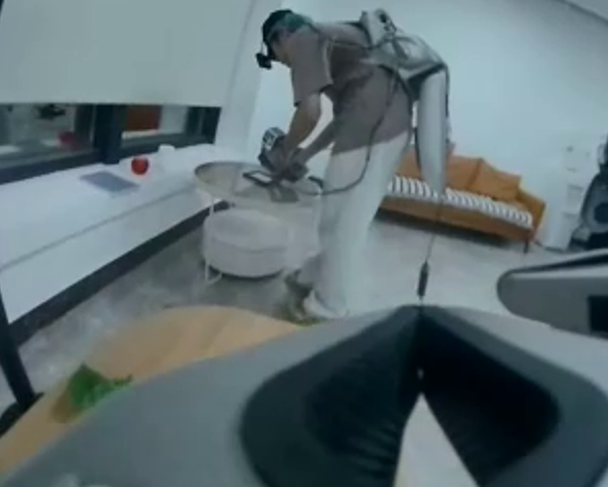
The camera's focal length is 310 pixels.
For the spot at pixel [457, 286] and the spot at pixel [528, 72], which is farther from the camera? spot at pixel [528, 72]
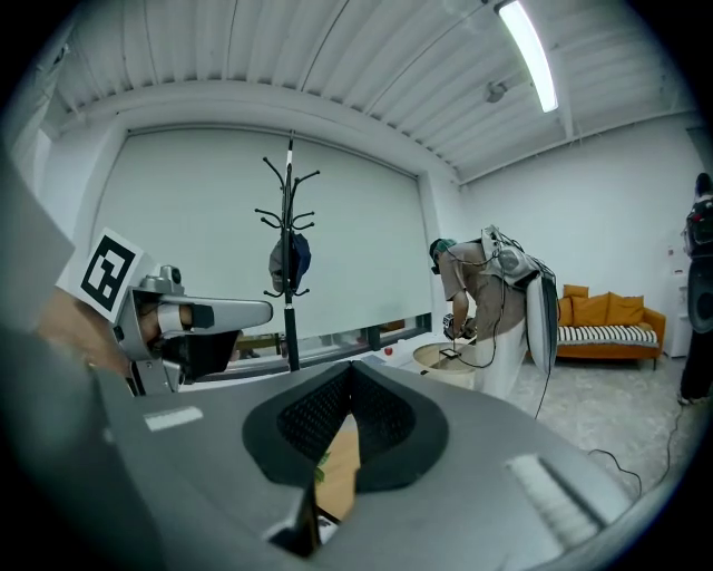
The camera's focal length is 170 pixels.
For the spot at pixel [468, 330] and the spot at pixel [387, 160], which is farther from the camera? spot at pixel [387, 160]
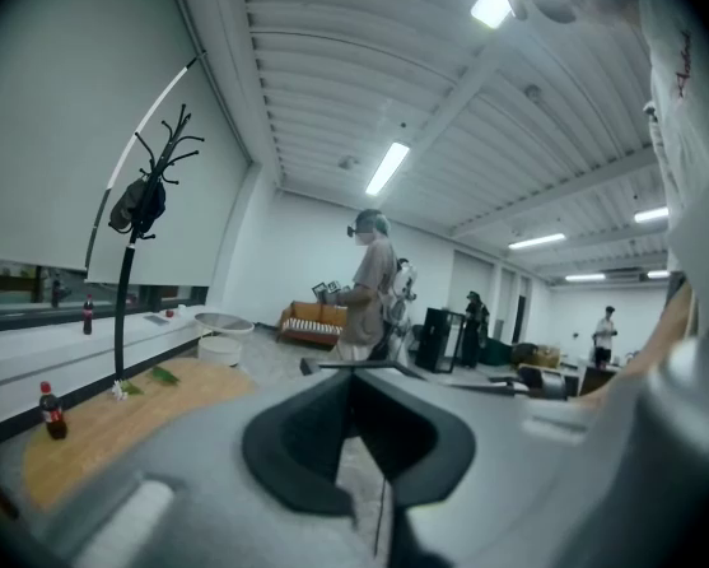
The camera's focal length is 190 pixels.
For the spot at pixel [320, 168] and the spot at pixel [393, 218], which is farther from the camera? spot at pixel [393, 218]
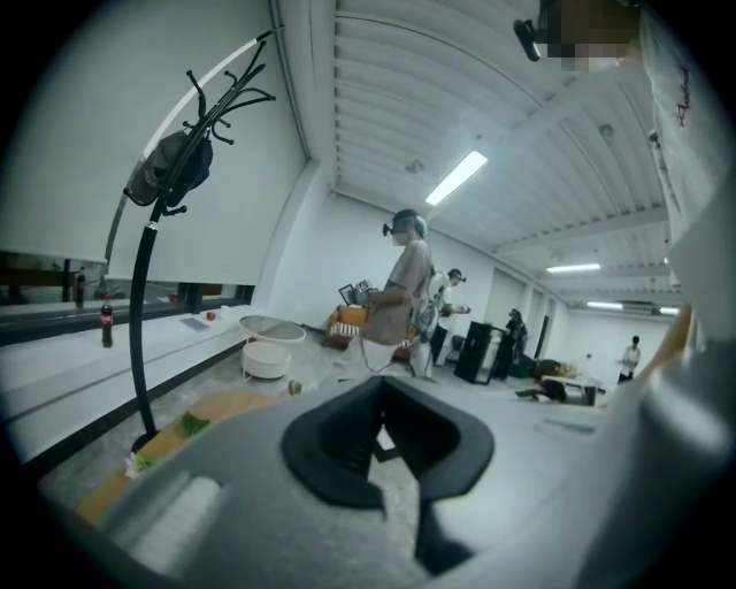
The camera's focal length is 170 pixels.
For the spot at pixel [526, 310] and the spot at pixel [400, 367], which is farther from the camera? spot at pixel [526, 310]
